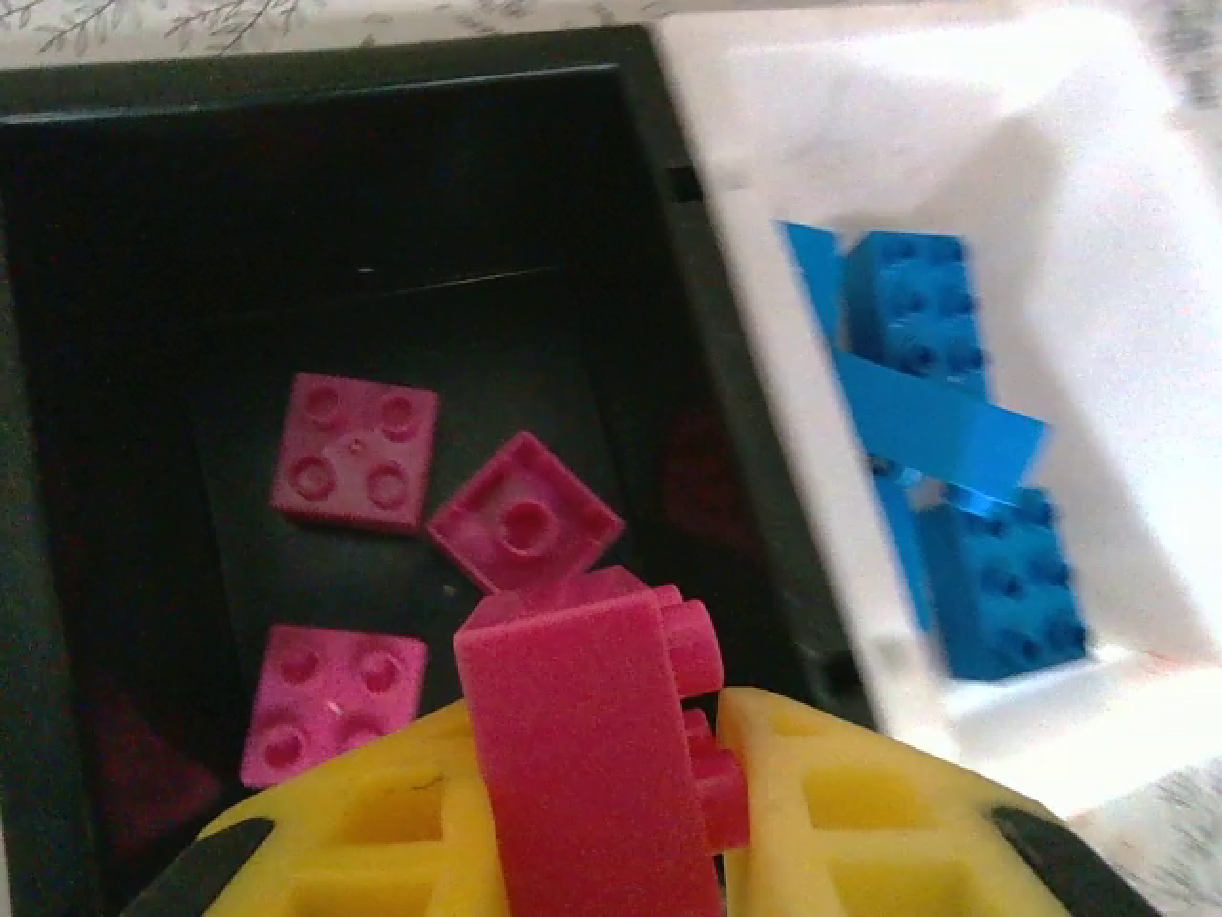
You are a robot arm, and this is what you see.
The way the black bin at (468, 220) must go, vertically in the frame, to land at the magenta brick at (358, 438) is down.
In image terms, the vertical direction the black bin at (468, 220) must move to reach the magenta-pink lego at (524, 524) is down.
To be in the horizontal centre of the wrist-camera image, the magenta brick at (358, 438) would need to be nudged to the right.
